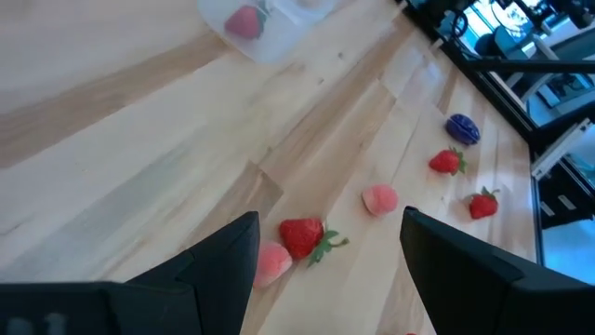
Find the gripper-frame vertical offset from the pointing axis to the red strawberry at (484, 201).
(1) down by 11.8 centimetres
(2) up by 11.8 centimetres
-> 1
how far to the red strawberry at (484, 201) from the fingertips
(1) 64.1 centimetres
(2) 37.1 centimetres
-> 2
